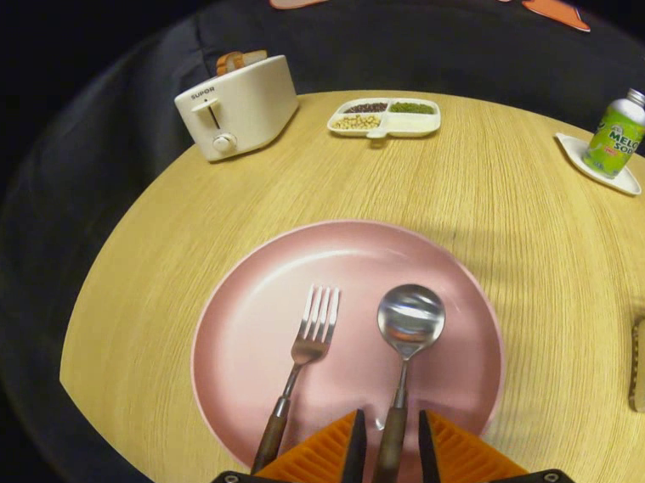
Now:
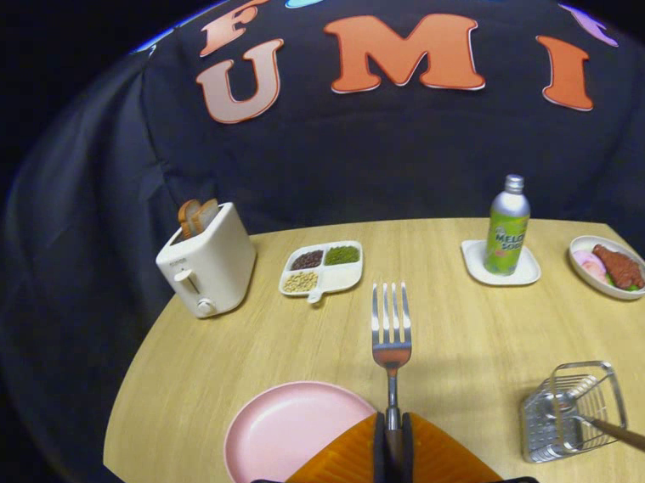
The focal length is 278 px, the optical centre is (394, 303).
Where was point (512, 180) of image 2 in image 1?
[636, 93]
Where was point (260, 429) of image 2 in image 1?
[258, 303]
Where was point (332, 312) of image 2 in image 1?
[398, 155]
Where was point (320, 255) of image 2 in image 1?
[384, 106]
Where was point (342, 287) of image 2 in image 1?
[413, 131]
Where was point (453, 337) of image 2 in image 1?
[560, 216]
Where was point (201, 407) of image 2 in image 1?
[181, 270]
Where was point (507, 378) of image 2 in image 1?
[621, 285]
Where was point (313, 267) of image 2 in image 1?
[374, 112]
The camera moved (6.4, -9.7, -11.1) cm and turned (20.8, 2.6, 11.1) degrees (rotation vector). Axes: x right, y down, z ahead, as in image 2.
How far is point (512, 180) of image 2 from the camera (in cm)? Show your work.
In image 1: (636, 93)
Lens distortion: too large to triangulate
Depth by eye ~ 34.4 cm
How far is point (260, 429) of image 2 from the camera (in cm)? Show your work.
In image 1: (258, 303)
Lens distortion: too large to triangulate
Depth by eye ~ 28.4 cm
